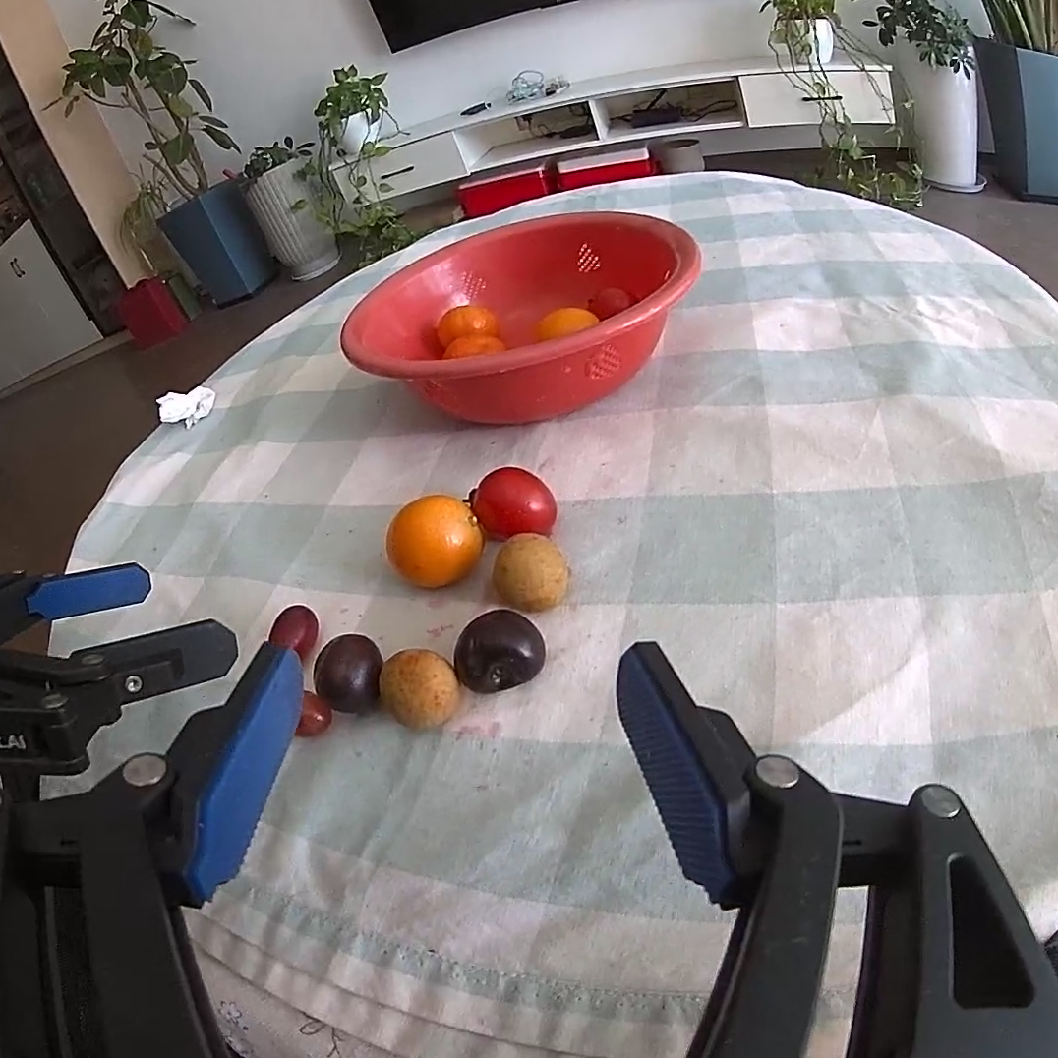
If you measured from the camera, would the brown round fruit @ (417, 677) or the red bowl be closer?

brown round fruit

For the smoother orange @ (434, 536), is its width over 0.08 m? True or false?

false

